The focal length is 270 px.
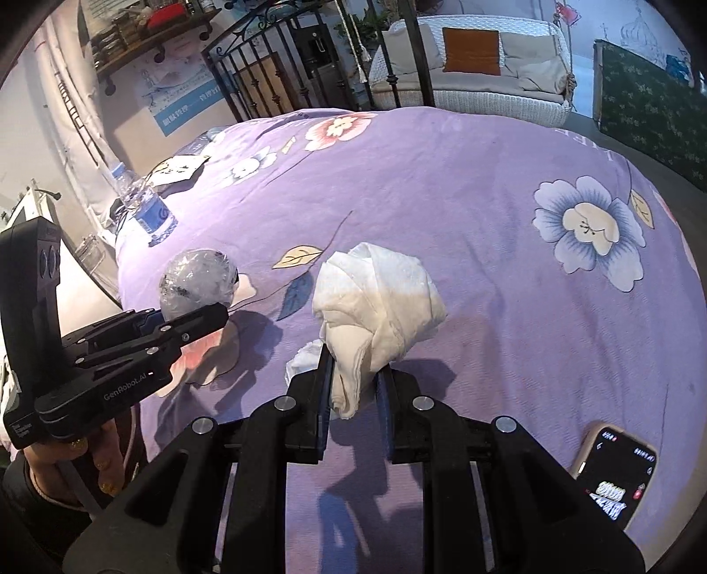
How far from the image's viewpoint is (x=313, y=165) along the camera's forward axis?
39.7cm

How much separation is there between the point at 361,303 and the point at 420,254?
14.5 cm

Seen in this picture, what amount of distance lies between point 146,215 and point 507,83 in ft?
5.017

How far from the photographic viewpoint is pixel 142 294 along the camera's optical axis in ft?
1.027

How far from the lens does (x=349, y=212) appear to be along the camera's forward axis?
294 millimetres

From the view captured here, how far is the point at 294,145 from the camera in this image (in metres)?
0.480

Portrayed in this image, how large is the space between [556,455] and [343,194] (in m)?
0.329

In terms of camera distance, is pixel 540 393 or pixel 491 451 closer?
pixel 491 451

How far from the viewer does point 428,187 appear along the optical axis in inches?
11.16

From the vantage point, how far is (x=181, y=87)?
98.5cm

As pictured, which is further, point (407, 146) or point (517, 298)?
point (407, 146)

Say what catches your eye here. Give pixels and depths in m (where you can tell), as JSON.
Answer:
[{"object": "phone", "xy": [614, 473]}, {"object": "wadded white tissue", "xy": [380, 305], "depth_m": 0.103}]

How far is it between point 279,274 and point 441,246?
0.157 meters

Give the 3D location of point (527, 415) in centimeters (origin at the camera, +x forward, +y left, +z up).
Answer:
(12.5, -10.4, -7.8)

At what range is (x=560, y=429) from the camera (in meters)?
0.111

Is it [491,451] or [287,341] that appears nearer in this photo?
[491,451]

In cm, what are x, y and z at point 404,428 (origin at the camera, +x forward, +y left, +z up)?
(6.9, -1.4, -4.1)

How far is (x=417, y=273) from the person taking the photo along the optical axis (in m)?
0.114
